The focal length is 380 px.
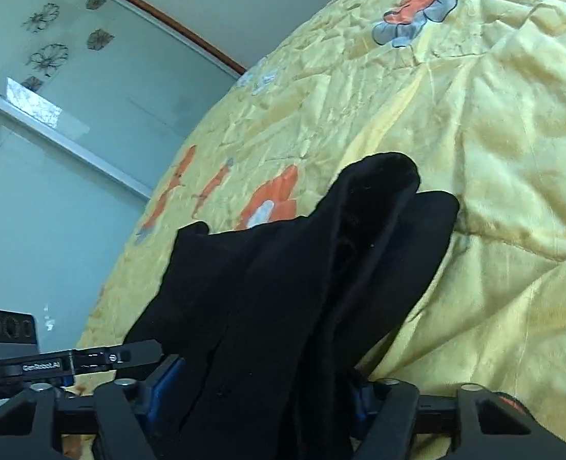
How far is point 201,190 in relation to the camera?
21.02 inches

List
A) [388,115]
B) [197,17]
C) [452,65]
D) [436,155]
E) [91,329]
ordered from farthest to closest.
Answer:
[197,17] → [91,329] → [388,115] → [452,65] → [436,155]

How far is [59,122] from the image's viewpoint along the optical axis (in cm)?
118.0

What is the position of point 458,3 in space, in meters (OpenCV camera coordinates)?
(0.133, -0.173, 0.229)

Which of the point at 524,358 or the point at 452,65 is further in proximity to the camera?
the point at 452,65

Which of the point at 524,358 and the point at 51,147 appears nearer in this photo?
the point at 524,358

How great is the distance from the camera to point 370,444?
6.3 cm

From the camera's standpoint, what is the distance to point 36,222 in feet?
3.529

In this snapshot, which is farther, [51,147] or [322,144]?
[51,147]

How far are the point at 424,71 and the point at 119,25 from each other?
1.647m

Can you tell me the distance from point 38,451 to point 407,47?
0.306m

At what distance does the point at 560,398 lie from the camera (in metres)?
0.074

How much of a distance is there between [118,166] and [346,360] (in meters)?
1.343

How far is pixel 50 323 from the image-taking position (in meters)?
1.033

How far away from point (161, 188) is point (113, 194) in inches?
20.00

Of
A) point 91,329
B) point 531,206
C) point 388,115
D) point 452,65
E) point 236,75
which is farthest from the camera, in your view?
point 236,75

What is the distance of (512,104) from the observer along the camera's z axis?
0.469 feet

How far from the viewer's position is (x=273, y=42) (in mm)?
1537

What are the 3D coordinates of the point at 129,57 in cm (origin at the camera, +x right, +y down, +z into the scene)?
(-62.6, -74.6, 140.7)

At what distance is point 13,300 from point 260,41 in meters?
1.410

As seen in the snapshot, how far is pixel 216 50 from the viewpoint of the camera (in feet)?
5.418

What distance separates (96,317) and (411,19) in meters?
0.723

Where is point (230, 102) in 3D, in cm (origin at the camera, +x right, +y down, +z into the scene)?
(-10.9, -27.4, 78.6)
